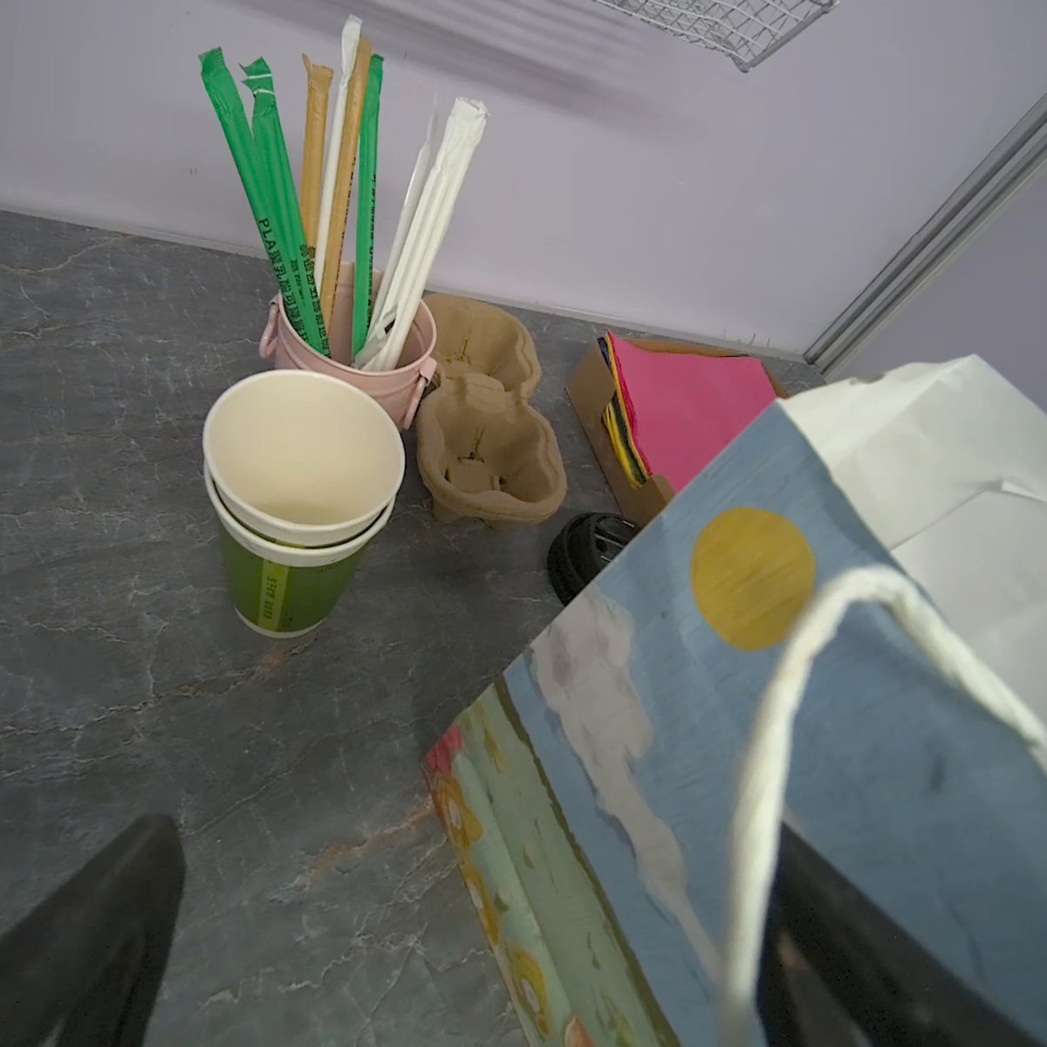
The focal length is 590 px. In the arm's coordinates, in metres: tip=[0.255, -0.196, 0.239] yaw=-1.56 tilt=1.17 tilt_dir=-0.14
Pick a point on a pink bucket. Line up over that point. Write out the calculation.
Pink bucket: at (393, 386)
Spot straight below the gripper: (270, 969)
Gap right in the picture ≈ 0.016 m
Gap up in the picture ≈ 0.247 m
Picture right, in the arm's axes = (cos(yaw), sin(yaw)) = (cos(-1.56), sin(-1.56)) = (0.011, -1.000)
Picture up, in the arm's axes = (-sin(yaw), cos(yaw)) = (1.000, 0.011)
Move = gap right * picture right + gap up * picture up = 0.016 * (0.011, -1.000) + 0.247 * (1.000, 0.011) = (0.247, -0.013) m
New position = tip + move = (0.255, -0.196) + (0.247, -0.013) = (0.502, -0.209) m
Length of the move = sqrt(0.247^2 + (-0.013)^2) = 0.247 m
Already lined up (within 0.02 m)? 0.247 >= 0.02, so no
